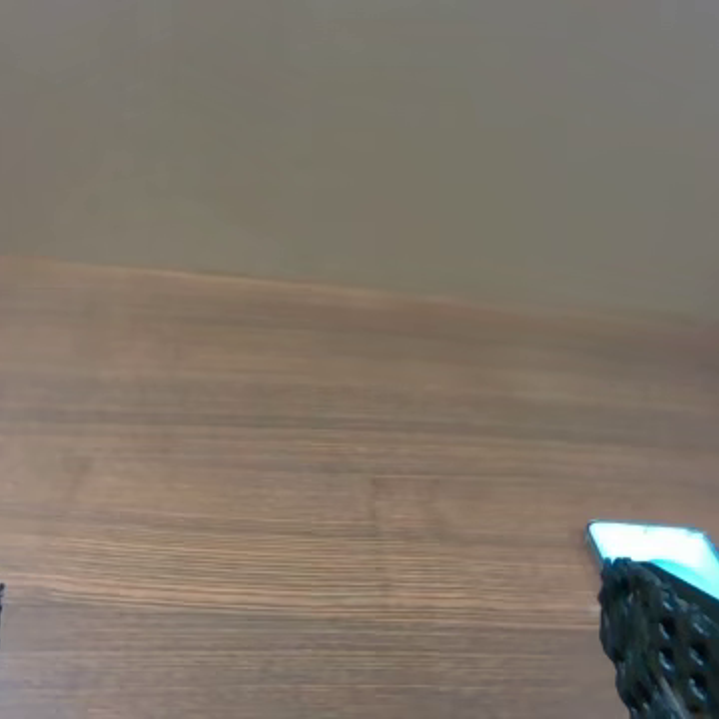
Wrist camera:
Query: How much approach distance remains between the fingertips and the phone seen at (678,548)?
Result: 20.5 centimeters.
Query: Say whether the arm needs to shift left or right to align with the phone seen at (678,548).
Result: Right.
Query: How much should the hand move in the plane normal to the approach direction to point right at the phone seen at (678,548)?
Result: Right: 20.4 centimeters; down: 17.9 centimeters.
